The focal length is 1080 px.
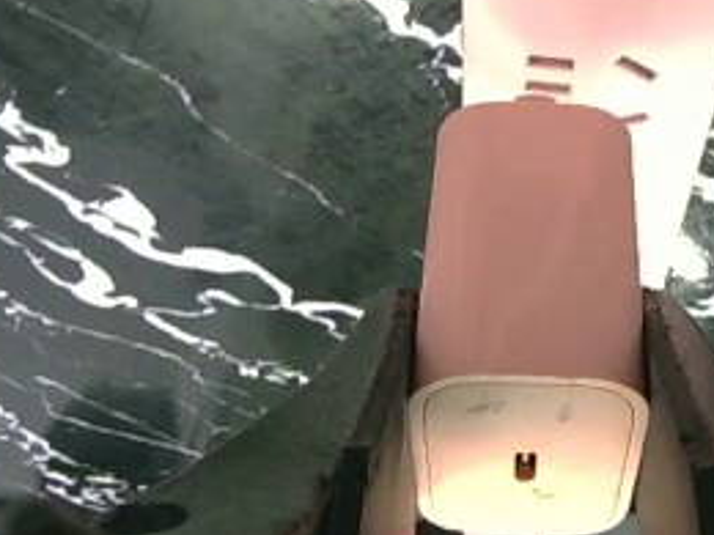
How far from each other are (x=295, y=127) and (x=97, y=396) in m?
0.193

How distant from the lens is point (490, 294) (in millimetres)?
126

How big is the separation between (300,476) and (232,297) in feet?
0.778

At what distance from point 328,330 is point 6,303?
25.0cm

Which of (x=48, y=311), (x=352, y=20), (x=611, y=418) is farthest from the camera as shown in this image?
(x=48, y=311)

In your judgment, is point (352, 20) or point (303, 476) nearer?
point (303, 476)

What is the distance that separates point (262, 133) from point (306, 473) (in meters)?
0.169

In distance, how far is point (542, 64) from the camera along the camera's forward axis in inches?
6.83

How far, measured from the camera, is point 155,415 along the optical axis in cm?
41.6

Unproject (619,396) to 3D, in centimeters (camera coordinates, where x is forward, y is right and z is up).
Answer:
(12.2, 3.0, -1.5)

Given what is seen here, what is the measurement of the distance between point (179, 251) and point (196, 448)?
216 millimetres

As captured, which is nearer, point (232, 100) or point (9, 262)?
point (232, 100)

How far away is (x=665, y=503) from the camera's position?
0.362 ft

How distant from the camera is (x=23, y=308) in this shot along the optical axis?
35.7 centimetres

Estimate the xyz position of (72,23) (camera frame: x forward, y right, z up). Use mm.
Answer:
(232, -58, 51)

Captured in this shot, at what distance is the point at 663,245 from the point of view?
0.216m

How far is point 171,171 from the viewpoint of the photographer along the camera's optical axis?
0.274 metres

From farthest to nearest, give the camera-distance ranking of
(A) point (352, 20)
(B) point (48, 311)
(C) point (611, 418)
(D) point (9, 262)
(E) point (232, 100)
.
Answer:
(B) point (48, 311) > (D) point (9, 262) > (E) point (232, 100) > (A) point (352, 20) > (C) point (611, 418)

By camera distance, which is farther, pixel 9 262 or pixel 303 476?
pixel 9 262

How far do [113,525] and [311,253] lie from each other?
221 mm

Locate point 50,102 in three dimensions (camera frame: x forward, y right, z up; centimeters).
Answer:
(25.8, -6.9, 3.8)

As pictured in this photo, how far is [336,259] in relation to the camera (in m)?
0.297

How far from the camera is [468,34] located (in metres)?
0.174
